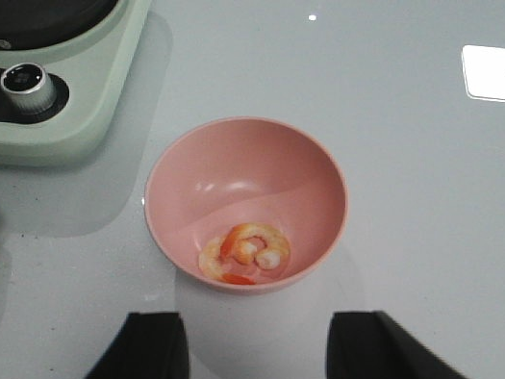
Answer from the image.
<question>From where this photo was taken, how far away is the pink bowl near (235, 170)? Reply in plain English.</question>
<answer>From the lens, the pink bowl near (235, 170) is about 14.2 inches away.</answer>
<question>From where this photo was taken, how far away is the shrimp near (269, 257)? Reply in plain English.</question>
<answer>From the lens, the shrimp near (269, 257) is about 12.9 inches away.</answer>
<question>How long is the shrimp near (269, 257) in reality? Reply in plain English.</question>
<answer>The object referred to as the shrimp near (269, 257) is roughly 1.8 inches long.</answer>
